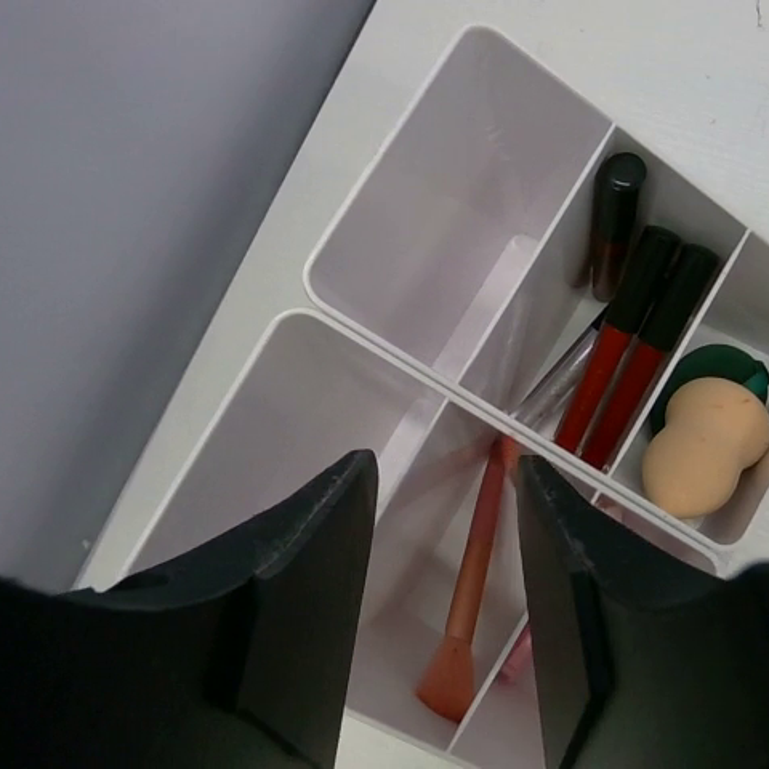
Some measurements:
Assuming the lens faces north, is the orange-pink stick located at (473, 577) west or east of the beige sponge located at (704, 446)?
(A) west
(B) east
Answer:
(A)
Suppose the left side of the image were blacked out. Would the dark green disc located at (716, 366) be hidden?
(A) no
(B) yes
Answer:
(A)
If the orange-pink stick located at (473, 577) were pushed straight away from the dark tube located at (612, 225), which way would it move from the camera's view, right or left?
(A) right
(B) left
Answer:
(B)
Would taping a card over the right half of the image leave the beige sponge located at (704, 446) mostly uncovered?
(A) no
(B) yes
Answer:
(A)
